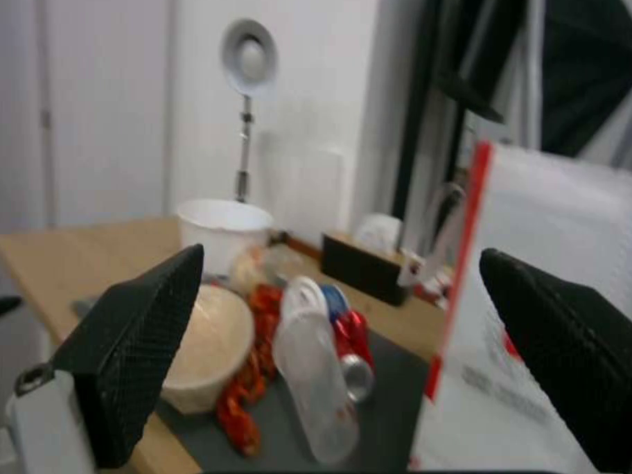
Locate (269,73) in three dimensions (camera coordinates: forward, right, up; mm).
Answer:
(767, -104, 279)

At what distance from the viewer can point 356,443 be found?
0.407 metres

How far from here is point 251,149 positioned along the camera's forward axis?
1147mm

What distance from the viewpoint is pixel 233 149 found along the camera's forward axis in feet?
3.936

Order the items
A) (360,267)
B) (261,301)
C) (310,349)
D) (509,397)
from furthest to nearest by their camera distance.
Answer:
(360,267)
(261,301)
(310,349)
(509,397)

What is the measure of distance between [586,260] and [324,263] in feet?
2.240

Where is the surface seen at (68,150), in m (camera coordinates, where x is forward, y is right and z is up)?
(1.149, -0.859, 0.226)

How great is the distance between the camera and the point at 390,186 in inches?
43.54

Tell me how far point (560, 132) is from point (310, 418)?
1.166 meters

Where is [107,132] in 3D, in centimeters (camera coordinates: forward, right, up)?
(122.4, -76.9, 28.8)

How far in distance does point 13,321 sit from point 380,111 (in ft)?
4.384

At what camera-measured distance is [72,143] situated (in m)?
1.152

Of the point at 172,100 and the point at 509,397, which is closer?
the point at 509,397

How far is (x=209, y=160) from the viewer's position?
1.283 meters

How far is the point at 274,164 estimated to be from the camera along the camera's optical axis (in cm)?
109.5

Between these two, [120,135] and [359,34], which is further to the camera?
[120,135]

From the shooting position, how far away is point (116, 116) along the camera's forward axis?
4.057 ft

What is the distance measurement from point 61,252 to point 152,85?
0.768m

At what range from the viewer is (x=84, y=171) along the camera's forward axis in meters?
1.192

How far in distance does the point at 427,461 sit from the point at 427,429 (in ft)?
0.069

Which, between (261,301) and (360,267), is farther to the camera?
(360,267)

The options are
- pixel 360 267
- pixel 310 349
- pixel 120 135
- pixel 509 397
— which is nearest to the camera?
pixel 509 397

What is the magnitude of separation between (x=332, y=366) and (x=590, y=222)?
0.931 feet
